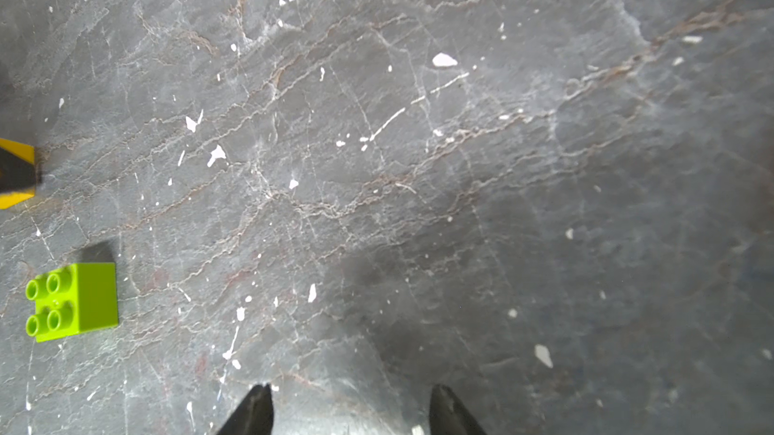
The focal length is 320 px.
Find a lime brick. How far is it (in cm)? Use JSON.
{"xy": [78, 300], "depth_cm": 15.2}
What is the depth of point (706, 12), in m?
0.101
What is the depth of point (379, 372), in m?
0.121
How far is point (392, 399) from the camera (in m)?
0.119
